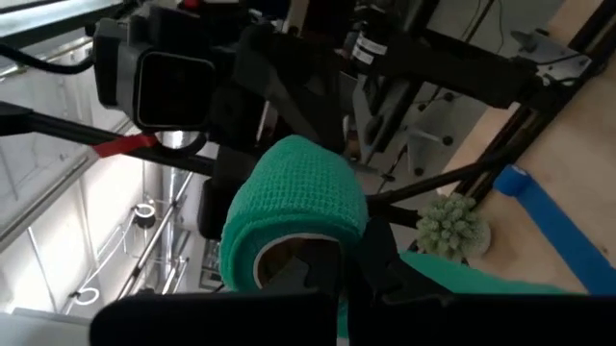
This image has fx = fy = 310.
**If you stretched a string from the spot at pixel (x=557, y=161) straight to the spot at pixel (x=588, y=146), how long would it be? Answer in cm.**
5.4 centimeters.

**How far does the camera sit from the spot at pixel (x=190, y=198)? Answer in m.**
4.781 meters.

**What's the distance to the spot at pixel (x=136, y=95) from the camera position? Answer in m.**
0.160 meters.

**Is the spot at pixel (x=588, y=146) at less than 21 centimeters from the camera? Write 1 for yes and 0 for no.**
0

